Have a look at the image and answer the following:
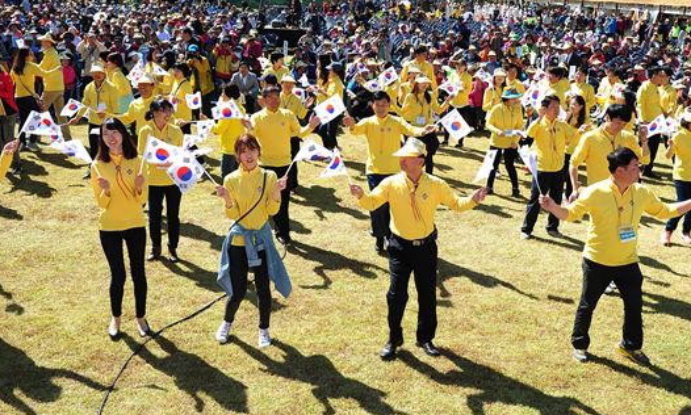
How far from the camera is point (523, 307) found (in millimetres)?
7913

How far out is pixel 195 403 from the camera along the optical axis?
598 cm

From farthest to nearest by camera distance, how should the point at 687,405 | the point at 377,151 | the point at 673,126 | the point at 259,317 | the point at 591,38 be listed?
the point at 591,38 > the point at 673,126 > the point at 377,151 > the point at 259,317 > the point at 687,405

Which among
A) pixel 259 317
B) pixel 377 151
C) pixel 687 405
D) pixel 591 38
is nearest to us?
pixel 687 405

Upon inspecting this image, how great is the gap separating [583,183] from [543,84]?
1.92 meters

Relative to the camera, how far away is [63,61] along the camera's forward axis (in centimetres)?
1587

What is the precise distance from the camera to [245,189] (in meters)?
6.47

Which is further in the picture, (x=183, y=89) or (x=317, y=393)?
(x=183, y=89)

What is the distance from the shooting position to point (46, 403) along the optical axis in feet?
19.5

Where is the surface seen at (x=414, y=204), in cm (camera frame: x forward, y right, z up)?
(619, 58, 3)

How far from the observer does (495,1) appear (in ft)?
157

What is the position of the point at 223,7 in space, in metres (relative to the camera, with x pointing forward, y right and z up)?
(40.27, -6.61, 10.89)

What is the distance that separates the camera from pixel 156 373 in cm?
644

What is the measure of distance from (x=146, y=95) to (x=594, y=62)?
44.0 feet

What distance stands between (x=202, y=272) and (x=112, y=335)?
1.87 metres

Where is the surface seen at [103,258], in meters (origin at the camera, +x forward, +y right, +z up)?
(9.13, -2.98, -0.62)

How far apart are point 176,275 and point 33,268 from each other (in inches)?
67.1

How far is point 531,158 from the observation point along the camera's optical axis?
7845mm

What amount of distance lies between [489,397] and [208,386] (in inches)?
92.7

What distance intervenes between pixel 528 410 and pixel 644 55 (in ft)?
65.9

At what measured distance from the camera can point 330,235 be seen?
10.2m

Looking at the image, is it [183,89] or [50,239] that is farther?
[183,89]
